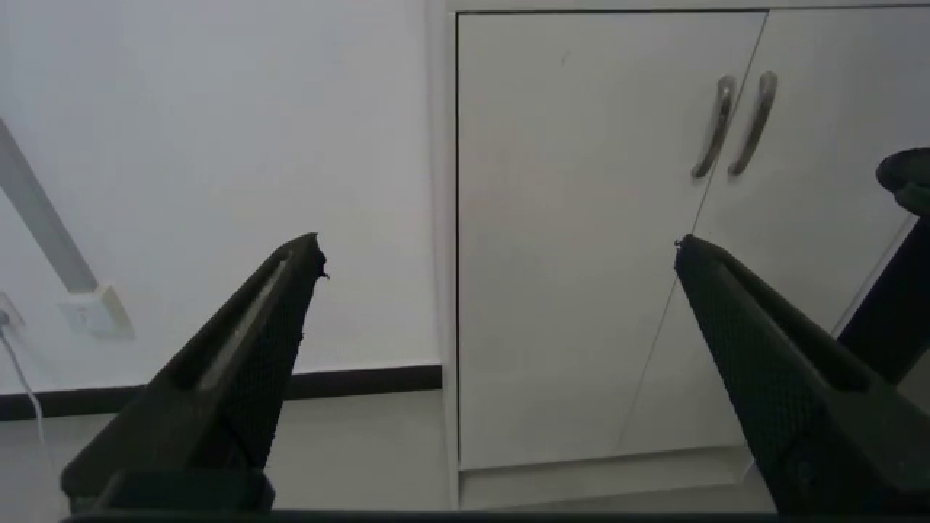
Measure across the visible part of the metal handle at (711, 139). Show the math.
Physical size ≈ 7.7 cm
Edges: (701, 176), (731, 76)
Size in pixels = √((731 − 701)² + (176 − 76)²) = 104 px
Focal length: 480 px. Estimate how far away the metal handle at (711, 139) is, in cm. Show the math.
Distance = focal length × physical size / size in pixels = 480 × 7.7 / 104 = 35.5 cm
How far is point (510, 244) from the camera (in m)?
0.405
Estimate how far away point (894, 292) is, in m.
0.486
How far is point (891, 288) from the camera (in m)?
0.482
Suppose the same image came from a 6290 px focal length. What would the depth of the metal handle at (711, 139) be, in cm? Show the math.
Distance = focal length × physical size / size in pixels = 6290 × 7.7 / 104 = 465.7 cm
